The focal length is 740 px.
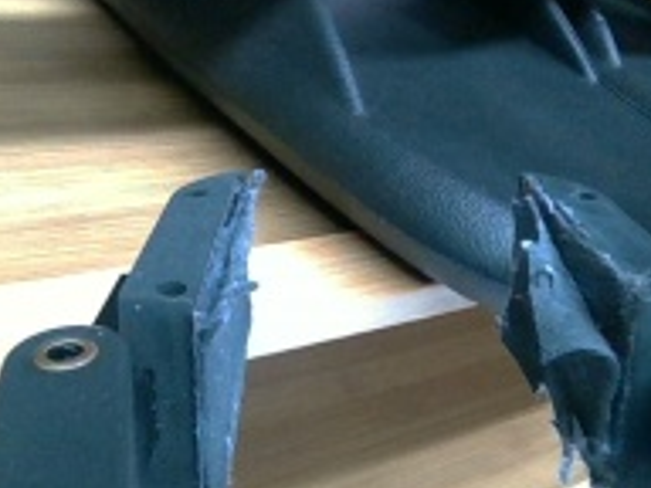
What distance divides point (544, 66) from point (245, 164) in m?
0.088

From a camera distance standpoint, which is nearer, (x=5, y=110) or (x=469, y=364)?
(x=5, y=110)

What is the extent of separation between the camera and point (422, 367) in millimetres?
399

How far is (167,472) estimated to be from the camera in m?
0.080

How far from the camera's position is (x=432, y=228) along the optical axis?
5.43 inches

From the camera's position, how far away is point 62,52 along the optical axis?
213 mm

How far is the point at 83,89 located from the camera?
197mm

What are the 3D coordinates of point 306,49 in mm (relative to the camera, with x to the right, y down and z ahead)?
(-4, -44, 162)

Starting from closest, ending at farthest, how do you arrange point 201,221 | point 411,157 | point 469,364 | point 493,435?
point 201,221
point 411,157
point 493,435
point 469,364

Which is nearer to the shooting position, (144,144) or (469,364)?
(144,144)

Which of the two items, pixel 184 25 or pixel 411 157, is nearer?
pixel 411 157

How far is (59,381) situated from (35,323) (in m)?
0.062

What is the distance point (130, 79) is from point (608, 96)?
0.433 feet

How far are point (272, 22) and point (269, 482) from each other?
22.0 centimetres

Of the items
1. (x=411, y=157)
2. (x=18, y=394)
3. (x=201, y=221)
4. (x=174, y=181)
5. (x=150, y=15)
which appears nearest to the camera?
(x=18, y=394)

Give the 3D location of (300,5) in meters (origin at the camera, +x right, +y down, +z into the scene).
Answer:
(-0.006, -0.055, 0.166)

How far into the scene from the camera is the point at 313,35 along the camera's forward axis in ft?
0.532

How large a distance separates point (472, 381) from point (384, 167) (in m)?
0.276

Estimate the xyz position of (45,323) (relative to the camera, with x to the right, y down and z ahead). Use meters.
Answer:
(-0.047, 0.013, 0.125)

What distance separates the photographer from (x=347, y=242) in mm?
159

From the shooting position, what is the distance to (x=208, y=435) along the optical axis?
0.080 m

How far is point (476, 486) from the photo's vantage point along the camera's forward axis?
34.7 cm
